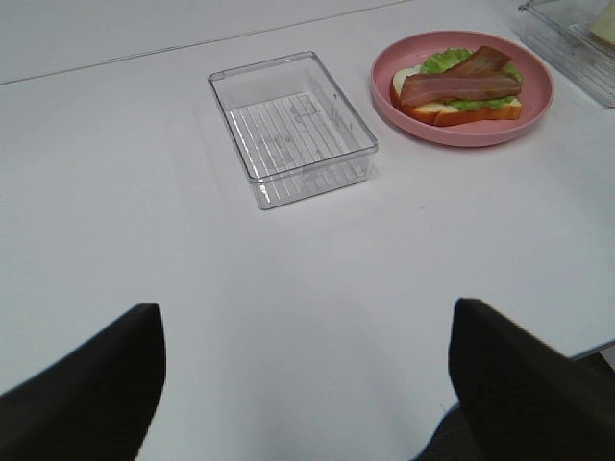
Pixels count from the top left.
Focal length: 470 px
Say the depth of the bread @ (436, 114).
approximately 53.3 centimetres
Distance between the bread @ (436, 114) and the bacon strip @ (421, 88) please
approximately 3.5 centimetres
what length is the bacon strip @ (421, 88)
approximately 13.2 centimetres
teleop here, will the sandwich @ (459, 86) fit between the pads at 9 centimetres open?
no
